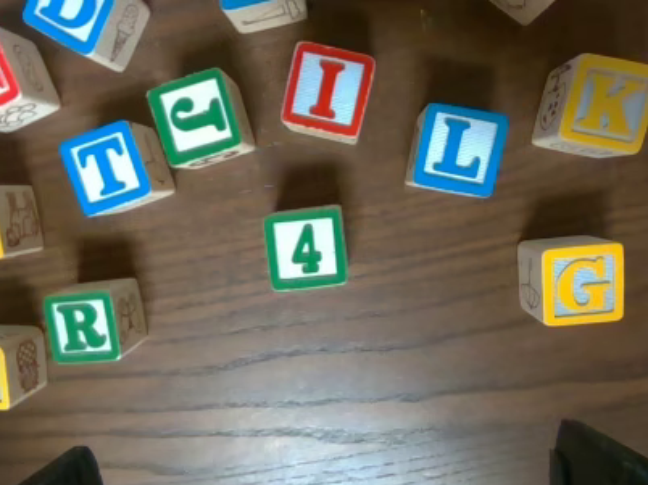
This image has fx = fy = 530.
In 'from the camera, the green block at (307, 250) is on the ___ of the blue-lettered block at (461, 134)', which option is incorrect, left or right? Right.
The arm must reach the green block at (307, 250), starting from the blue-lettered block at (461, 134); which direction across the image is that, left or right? Left.
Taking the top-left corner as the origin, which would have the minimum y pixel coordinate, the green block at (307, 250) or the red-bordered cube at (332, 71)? The red-bordered cube.
